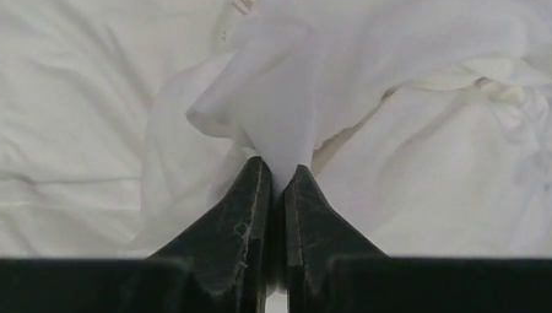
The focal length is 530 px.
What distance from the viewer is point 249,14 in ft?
1.00

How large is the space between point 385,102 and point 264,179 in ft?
0.53

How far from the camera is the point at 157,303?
3.5cm

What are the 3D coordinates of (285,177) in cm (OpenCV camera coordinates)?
(0.2, 0.5, 13.7)

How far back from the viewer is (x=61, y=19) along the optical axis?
310 mm

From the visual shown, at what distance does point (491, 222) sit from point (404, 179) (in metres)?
0.06

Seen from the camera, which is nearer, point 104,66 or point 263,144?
point 263,144

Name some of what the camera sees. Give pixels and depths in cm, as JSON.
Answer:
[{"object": "white t-shirt", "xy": [47, 64], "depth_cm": 31.0}]

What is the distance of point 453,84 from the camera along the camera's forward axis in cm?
27.3

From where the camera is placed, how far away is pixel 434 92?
0.27 metres

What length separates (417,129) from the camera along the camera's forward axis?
0.28 metres

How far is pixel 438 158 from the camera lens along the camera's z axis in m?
0.28

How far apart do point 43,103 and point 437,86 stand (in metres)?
0.22

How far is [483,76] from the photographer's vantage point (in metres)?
0.27

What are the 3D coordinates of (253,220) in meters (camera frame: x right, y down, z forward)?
(-0.004, 0.012, 0.101)

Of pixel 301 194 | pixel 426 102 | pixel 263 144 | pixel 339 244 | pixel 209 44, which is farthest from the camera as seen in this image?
pixel 209 44

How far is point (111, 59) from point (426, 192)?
19.4 centimetres

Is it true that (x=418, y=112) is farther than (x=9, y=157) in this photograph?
No
